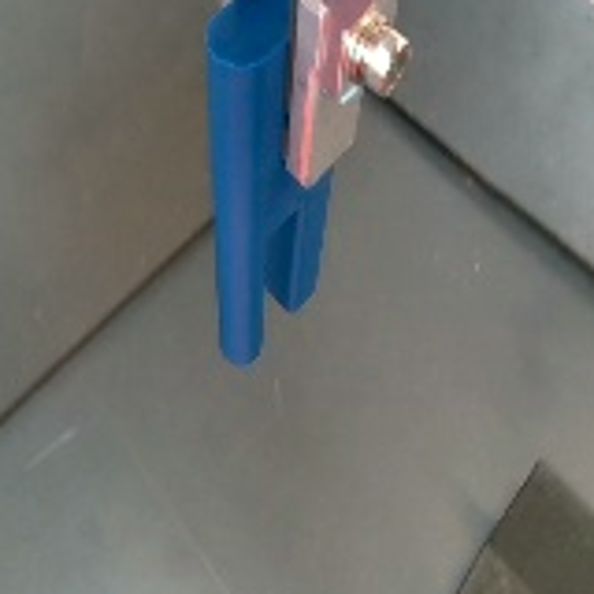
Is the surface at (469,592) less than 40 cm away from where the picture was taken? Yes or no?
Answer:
yes
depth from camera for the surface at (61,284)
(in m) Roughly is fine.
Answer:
0.31 m
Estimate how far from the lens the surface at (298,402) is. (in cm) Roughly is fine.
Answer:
33 cm
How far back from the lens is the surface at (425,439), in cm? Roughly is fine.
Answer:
32 cm
